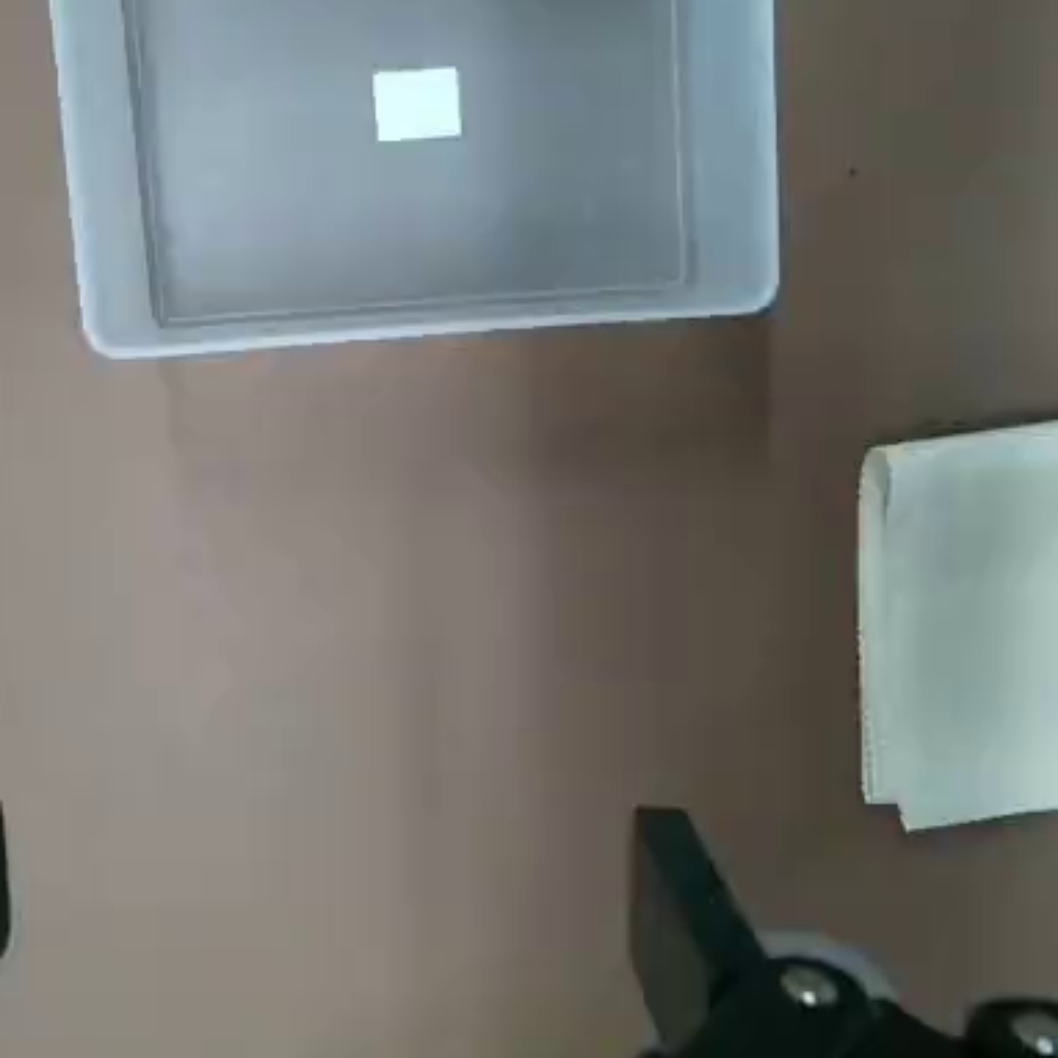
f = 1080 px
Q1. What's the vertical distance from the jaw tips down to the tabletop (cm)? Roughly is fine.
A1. The tips are 45 centimeters up.

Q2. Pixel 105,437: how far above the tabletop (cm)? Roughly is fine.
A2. It's 0 centimeters up.

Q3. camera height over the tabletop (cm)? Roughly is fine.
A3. The camera is at 60 centimeters.

